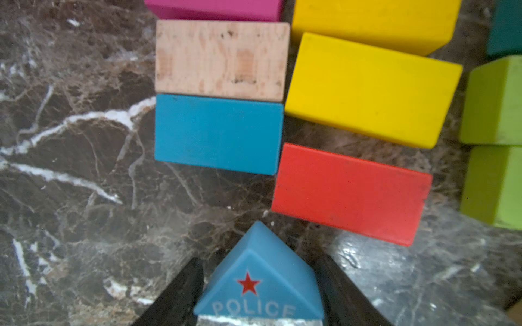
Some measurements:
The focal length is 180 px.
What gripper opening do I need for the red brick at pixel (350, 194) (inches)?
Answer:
1.1 in
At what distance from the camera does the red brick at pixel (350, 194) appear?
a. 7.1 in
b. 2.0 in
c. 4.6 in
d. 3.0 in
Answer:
d.
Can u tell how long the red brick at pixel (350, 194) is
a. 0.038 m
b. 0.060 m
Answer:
b.
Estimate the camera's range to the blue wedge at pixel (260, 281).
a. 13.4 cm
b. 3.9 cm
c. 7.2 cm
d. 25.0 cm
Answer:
c.
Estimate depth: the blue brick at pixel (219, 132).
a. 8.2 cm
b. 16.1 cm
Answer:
a.
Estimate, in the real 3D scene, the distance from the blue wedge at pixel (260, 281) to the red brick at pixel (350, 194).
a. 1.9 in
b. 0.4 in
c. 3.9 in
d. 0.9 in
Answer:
a.
